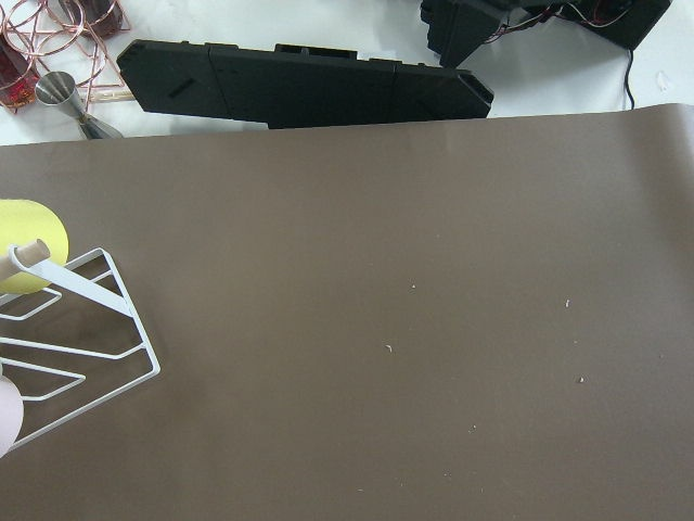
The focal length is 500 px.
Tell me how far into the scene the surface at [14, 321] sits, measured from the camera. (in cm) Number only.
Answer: 46.3
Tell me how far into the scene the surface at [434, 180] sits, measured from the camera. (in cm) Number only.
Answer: 51.3
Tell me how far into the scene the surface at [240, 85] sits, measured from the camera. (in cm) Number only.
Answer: 53.3
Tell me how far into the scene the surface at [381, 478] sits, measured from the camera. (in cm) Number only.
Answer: 43.4
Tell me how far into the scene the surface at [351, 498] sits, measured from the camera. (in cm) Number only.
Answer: 42.9
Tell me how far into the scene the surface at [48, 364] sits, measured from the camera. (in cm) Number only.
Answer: 45.4
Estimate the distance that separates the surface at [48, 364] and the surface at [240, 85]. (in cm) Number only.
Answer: 33.0
